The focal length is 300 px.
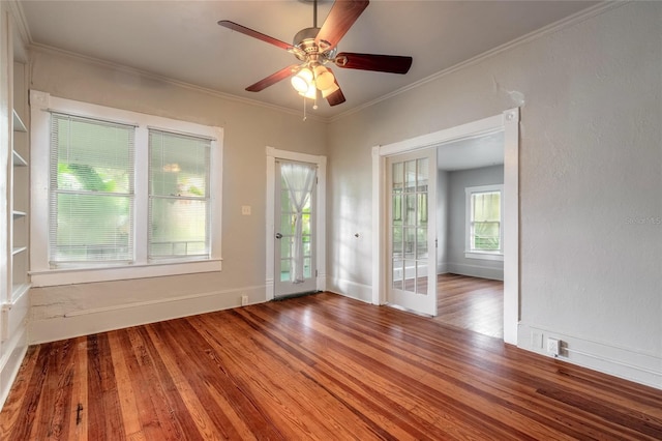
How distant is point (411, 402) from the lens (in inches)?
76.9

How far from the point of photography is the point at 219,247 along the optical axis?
395 centimetres

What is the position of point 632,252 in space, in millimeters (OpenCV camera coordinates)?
(2215, 232, 2223)

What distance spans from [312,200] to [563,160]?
10.6 feet

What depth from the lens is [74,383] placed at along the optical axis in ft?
7.10

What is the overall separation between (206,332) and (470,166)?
6.24 meters

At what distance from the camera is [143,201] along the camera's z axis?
11.2 ft

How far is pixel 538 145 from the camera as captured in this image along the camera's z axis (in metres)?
2.69

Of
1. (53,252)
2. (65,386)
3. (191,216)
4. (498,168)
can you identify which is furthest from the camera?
(498,168)

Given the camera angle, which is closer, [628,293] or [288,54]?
[628,293]

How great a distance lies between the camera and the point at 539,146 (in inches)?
106

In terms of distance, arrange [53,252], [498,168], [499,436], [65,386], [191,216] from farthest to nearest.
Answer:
1. [498,168]
2. [191,216]
3. [53,252]
4. [65,386]
5. [499,436]

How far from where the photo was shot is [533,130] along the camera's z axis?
2721 mm

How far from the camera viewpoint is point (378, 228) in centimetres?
414

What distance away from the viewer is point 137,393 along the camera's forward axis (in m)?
2.04

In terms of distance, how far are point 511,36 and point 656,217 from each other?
187 cm

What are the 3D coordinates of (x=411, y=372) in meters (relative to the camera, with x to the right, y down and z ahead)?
(0.62, 1.17, 2.34)

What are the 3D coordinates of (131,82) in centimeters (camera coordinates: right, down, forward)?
(-222, -154, 337)

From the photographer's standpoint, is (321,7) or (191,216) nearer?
(321,7)

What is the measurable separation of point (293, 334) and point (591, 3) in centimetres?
377

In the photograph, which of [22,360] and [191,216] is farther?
[191,216]

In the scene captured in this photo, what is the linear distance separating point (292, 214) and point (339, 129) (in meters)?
1.55

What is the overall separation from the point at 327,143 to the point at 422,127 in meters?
1.81
